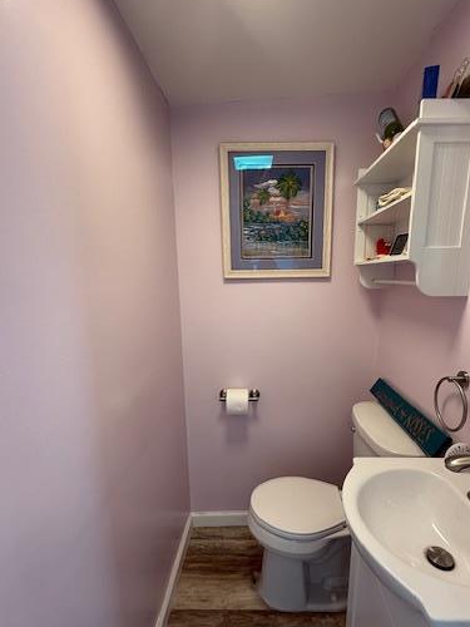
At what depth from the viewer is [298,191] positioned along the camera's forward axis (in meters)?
1.62

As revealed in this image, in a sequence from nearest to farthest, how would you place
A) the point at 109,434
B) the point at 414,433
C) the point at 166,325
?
the point at 109,434 → the point at 414,433 → the point at 166,325

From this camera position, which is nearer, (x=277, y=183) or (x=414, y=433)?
(x=414, y=433)

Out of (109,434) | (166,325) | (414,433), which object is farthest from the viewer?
(166,325)

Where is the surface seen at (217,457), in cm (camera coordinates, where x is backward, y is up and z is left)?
(-180, -85, 10)

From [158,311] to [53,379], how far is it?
72 cm

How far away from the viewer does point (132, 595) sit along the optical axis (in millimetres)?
1009

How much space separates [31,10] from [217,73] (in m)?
0.87

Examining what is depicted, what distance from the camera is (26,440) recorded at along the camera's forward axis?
2.00ft

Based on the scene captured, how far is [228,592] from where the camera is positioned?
4.62 ft

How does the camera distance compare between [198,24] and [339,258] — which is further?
[339,258]

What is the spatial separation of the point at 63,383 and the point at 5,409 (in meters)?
0.16

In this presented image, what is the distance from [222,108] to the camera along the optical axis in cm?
162

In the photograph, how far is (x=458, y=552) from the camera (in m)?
0.71

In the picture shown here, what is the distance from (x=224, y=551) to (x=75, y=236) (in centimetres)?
176

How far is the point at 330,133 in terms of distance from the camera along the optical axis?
158cm

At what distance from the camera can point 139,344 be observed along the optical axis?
1.18m

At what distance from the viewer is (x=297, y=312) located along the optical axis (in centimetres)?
168

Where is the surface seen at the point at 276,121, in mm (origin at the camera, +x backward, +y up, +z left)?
(-1601, 897, -208)

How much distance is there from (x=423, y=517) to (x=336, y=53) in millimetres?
1657

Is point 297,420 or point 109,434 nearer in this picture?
point 109,434

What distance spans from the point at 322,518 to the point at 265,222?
55.4 inches

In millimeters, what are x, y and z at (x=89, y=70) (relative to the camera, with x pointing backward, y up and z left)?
(-937, 621, 371)
